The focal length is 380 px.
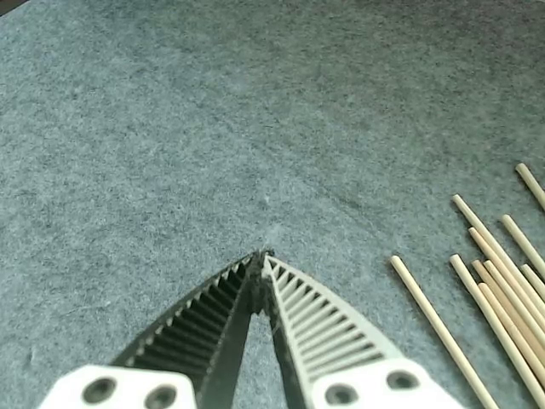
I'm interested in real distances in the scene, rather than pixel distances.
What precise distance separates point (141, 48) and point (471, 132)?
265mm

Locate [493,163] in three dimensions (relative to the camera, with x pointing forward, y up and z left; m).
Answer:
(0.266, 0.029, -0.152)

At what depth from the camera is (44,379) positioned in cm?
19.6

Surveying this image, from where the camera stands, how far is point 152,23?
0.33 metres

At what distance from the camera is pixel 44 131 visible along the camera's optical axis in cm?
27.4

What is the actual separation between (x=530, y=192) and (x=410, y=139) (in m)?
0.08

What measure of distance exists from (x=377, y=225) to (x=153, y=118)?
17.5 cm

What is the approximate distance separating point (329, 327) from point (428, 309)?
0.465 feet

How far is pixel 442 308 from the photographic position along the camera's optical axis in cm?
21.6

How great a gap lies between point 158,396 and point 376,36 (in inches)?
13.14

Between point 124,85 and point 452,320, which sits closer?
point 452,320

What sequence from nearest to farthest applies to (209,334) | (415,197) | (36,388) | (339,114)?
(209,334) < (36,388) < (415,197) < (339,114)

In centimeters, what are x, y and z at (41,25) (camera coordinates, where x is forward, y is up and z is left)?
(33.1, 15.5, 19.9)

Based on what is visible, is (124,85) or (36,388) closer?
(36,388)

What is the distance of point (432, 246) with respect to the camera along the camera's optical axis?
23.4 cm

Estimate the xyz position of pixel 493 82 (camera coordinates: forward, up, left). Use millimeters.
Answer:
(304, 97, -174)

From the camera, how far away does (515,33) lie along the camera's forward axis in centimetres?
33.3

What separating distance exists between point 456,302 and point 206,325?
0.563 ft

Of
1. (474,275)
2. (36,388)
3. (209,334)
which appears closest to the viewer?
(209,334)

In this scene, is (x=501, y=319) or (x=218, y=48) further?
(x=218, y=48)

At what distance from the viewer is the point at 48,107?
28.5 cm

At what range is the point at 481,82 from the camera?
0.30m

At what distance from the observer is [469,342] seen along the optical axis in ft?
0.68
